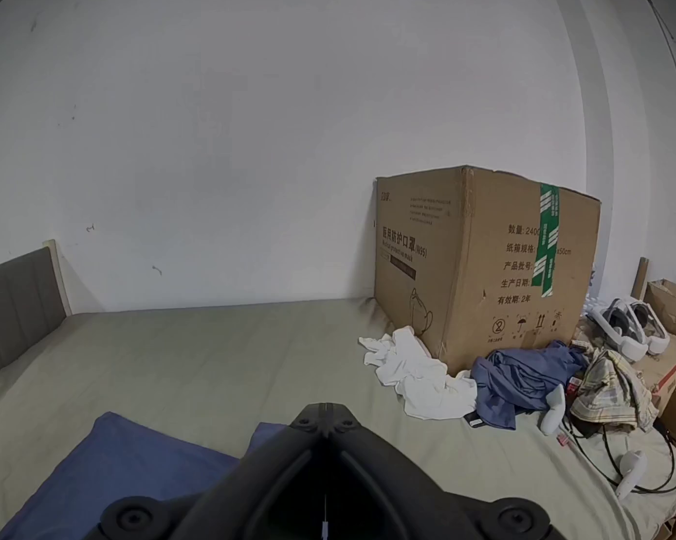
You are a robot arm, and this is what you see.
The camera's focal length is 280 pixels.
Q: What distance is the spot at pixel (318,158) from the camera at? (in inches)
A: around 40.0 inches
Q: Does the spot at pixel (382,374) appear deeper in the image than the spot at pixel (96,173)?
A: no
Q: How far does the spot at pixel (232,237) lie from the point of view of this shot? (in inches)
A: around 40.8 inches
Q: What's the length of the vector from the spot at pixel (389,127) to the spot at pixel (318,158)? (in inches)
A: around 12.5 inches
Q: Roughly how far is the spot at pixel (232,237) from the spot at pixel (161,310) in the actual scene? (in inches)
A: around 17.3 inches
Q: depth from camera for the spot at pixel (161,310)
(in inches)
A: around 39.4 inches
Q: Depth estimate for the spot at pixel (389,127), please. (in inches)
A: around 40.2 inches
